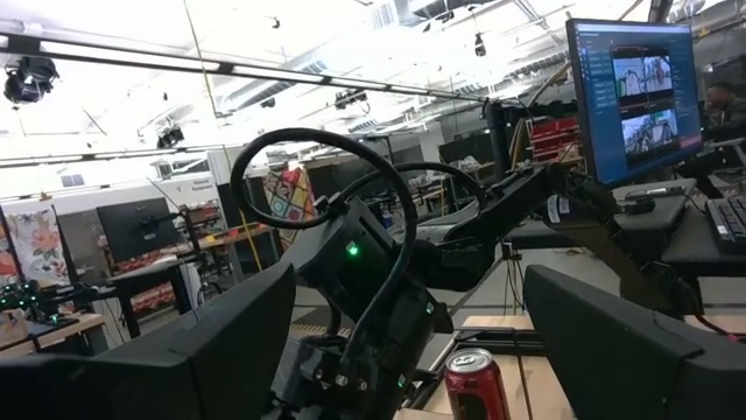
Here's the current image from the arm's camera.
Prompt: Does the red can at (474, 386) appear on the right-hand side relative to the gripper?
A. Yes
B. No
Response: A

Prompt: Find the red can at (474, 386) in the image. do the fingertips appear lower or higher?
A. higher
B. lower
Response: A

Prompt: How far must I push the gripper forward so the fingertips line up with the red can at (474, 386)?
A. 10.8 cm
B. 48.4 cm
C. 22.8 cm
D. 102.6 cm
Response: C

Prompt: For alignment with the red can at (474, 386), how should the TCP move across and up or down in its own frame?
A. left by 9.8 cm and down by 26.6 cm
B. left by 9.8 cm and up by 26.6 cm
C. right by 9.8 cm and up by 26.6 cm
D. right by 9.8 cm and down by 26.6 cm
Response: D

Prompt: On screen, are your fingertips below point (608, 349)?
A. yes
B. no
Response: B

